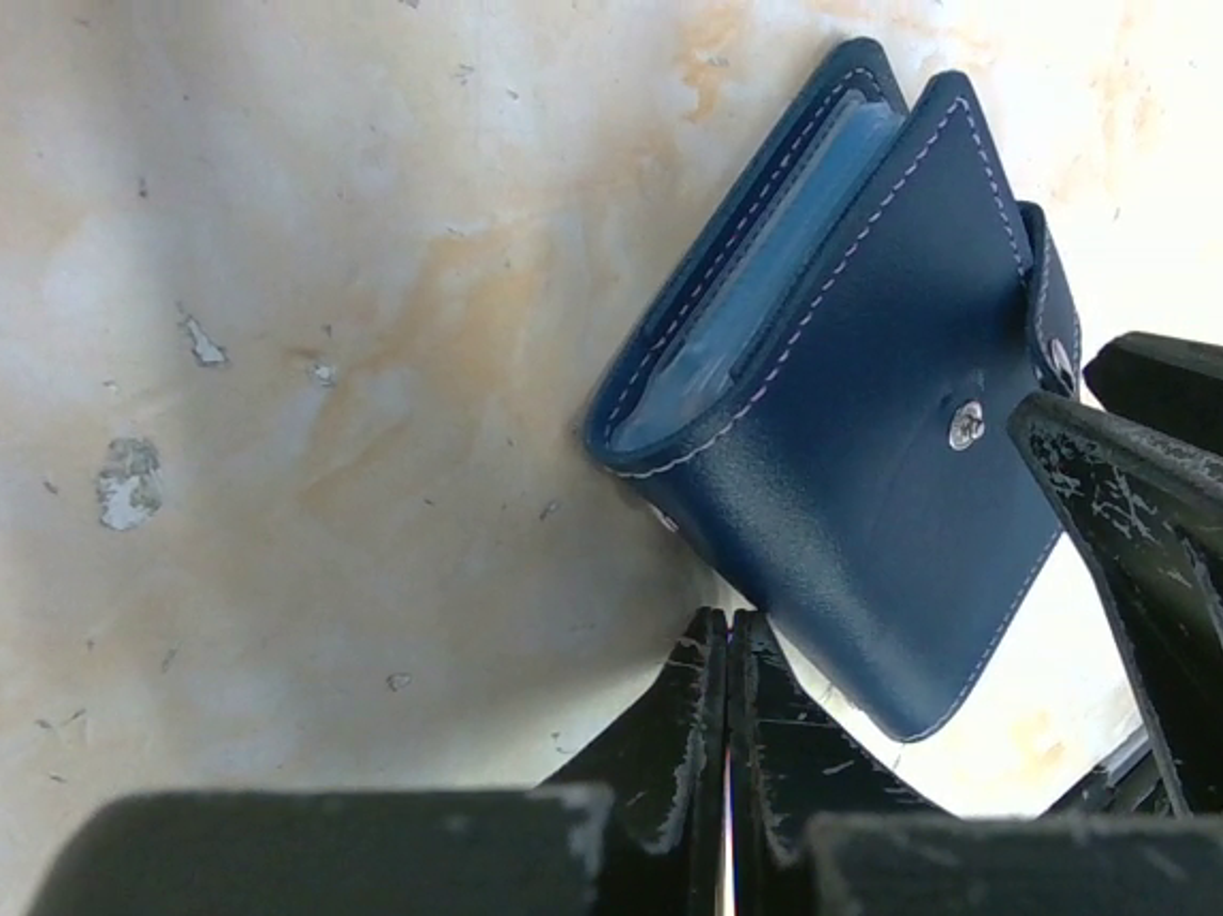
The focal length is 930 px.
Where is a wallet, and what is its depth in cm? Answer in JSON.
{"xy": [854, 329], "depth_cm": 12.9}
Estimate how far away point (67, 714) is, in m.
0.089
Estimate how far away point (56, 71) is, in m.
0.075
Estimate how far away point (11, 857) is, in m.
0.089
